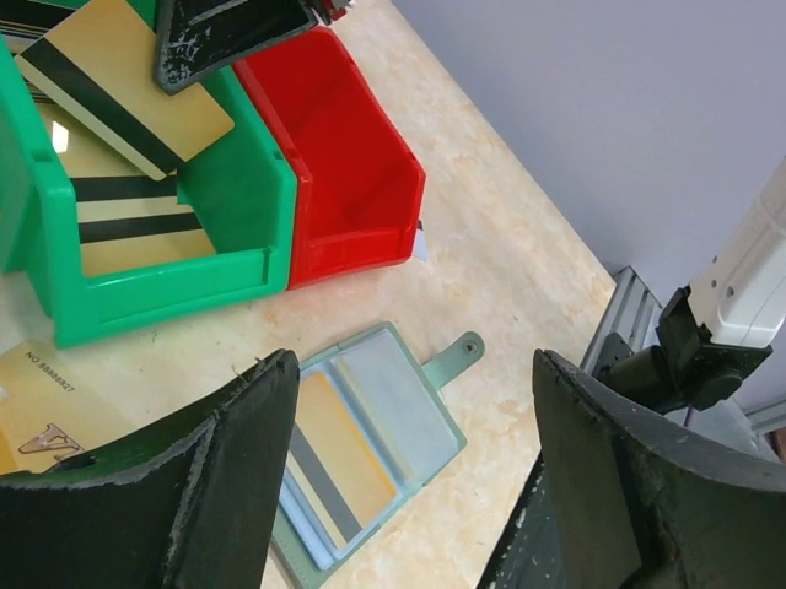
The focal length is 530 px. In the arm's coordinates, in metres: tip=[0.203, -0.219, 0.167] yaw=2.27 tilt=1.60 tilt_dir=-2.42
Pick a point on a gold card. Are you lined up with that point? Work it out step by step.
Gold card: pixel (20, 417)
Spot straight below the gripper: (213, 522)
Error right in the picture ≈ -0.090 m
Error up in the picture ≈ 0.022 m
Picture right, in the arm's axes = (cos(yaw), sin(yaw)) = (cos(2.27), sin(2.27)) = (-0.644, 0.765)
Picture up, in the arm's axes = (-sin(yaw), cos(yaw)) = (-0.765, -0.644)
Move = error right × picture right + error up × picture up = -0.090 × (-0.644, 0.765) + 0.022 × (-0.765, -0.644) = (0.041, -0.083) m
Goal = tip + move = (0.203, -0.219) + (0.041, -0.083) = (0.244, -0.302) m
Distance to move = √(0.041² + (-0.083)²) = 0.093 m
Lined up (within 0.02 m)? 0.093 ≥ 0.02, so no
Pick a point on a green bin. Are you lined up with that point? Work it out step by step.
Green bin: pixel (237, 180)
Spot straight below the gripper: (213, 522)
Error right in the picture ≈ -0.049 m, ignoring height (the point only appears right of the landing spot because of the viewpoint)
Error up in the picture ≈ 0.153 m
Picture right, in the arm's axes = (cos(yaw), sin(yaw)) = (cos(2.27), sin(2.27)) = (-0.644, 0.765)
Picture up, in the arm's axes = (-sin(yaw), cos(yaw)) = (-0.765, -0.644)
Move = error right × picture right + error up × picture up = -0.049 × (-0.644, 0.765) + 0.153 × (-0.765, -0.644) = (-0.085, -0.136) m
Goal = tip + move = (0.203, -0.219) + (-0.085, -0.136) = (0.118, -0.355) m
Distance to move = √((-0.085)² + (-0.136)²) = 0.160 m
Lined up (within 0.02 m)? 0.160 ≥ 0.02, so no
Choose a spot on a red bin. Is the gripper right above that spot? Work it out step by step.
Red bin: pixel (345, 150)
Spot straight below the gripper: (213, 522)
Error right in the picture ≈ 0.011 m
Error up in the picture ≈ 0.242 m
Picture right, in the arm's axes = (cos(yaw), sin(yaw)) = (cos(2.27), sin(2.27)) = (-0.644, 0.765)
Picture up, in the arm's axes = (-sin(yaw), cos(yaw)) = (-0.765, -0.644)
Move = error right × picture right + error up × picture up = 0.011 × (-0.644, 0.765) + 0.242 × (-0.765, -0.644) = (-0.192, -0.147) m
Goal = tip + move = (0.203, -0.219) + (-0.192, -0.147) = (0.011, -0.366) m
Distance to move = √((-0.192)² + (-0.147)²) = 0.242 m
Lined up (within 0.02 m)? 0.242 ≥ 0.02, so no
